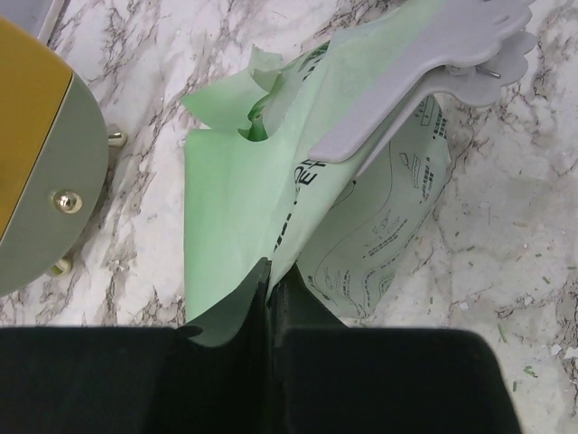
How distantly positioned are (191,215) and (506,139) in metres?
0.262

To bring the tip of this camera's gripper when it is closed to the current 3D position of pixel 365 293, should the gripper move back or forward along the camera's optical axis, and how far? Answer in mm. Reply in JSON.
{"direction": "forward", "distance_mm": 71}

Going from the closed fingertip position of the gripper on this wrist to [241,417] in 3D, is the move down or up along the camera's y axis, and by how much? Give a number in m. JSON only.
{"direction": "down", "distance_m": 0.018}

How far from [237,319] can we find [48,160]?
0.309m

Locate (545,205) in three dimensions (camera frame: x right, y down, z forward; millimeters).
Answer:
(199, -13, 275)

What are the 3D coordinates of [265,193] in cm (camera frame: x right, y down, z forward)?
(-1.2, -1.2, 15.2)

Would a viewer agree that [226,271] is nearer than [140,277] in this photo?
Yes

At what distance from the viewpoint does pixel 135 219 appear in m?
0.375

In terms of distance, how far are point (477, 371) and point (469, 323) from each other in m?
0.283

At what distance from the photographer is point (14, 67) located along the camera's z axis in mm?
261

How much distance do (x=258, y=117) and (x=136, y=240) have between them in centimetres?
22.5

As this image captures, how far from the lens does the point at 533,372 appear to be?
0.856ft

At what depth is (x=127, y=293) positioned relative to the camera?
1.196 feet

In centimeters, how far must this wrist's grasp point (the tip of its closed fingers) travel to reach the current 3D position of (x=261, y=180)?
3.8

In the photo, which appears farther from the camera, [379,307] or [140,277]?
[140,277]

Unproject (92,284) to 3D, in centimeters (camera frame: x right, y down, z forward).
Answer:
(-21.5, 6.7, 37.8)

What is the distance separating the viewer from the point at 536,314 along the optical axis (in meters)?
0.266

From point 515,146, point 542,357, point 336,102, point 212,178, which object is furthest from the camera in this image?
point 515,146

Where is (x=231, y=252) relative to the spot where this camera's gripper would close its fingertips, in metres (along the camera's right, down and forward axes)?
(-0.020, -0.005, 0.009)

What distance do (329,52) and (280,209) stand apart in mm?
78

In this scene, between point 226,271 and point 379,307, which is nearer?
point 226,271

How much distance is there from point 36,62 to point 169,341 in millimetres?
333

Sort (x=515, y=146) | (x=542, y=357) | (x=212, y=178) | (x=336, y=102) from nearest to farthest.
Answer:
1. (x=336, y=102)
2. (x=212, y=178)
3. (x=542, y=357)
4. (x=515, y=146)

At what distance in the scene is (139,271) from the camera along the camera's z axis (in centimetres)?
36.5

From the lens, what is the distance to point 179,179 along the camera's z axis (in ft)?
1.208

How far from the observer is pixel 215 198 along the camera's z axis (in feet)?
0.552

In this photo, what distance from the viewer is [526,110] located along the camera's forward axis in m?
0.289
